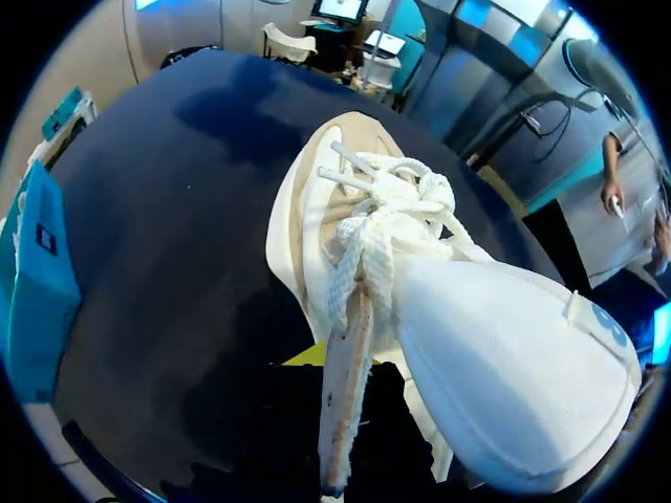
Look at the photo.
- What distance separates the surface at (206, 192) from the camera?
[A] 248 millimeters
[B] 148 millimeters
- A
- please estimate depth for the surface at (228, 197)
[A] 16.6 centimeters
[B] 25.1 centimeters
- B
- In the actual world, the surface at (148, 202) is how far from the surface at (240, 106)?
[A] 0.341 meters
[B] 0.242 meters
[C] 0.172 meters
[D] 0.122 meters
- B
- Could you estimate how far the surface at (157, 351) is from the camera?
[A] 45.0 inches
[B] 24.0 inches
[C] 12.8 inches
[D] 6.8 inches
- D
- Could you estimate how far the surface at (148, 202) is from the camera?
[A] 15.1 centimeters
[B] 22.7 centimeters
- B
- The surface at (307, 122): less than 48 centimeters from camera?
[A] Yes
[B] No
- A
